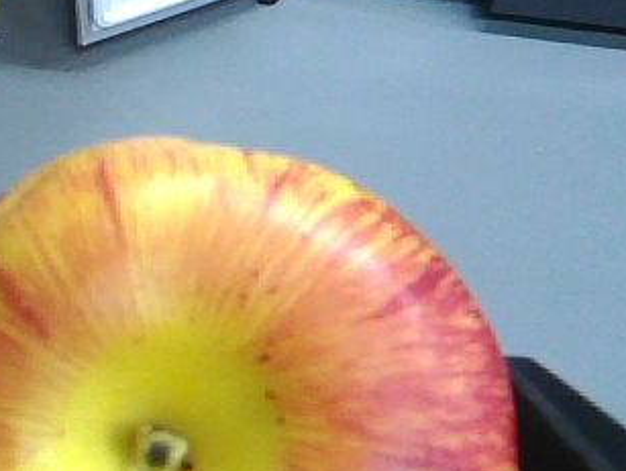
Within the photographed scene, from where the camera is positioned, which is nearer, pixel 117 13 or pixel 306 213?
pixel 306 213

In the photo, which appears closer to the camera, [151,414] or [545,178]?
[151,414]

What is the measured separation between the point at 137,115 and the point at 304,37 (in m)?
0.35

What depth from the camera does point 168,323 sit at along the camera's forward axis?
101 mm

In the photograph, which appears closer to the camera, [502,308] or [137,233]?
[137,233]

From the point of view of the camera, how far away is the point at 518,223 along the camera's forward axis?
5.164 ft

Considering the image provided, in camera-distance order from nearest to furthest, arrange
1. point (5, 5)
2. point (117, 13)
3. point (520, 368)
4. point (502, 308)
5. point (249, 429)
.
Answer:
point (249, 429), point (520, 368), point (502, 308), point (117, 13), point (5, 5)

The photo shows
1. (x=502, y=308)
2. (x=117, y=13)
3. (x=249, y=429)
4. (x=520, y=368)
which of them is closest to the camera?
(x=249, y=429)

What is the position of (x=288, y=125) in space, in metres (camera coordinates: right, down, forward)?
(-0.040, -0.180, 1.646)

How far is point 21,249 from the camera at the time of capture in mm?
103

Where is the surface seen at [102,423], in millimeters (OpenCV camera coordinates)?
(-21, 18, 98)

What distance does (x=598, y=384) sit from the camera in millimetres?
1427

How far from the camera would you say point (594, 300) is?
4.936ft

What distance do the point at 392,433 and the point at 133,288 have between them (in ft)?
0.10

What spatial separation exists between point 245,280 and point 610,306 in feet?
4.80

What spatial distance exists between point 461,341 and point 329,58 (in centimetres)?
167.6

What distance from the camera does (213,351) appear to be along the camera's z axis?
0.10m

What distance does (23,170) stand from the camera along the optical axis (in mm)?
1535

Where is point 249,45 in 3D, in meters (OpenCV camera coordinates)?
(-0.110, -0.333, 1.749)

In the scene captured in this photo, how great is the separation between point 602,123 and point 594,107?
37 millimetres

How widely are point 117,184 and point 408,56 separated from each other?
1.70 metres

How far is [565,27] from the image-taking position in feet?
6.09

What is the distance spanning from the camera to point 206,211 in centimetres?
10.6
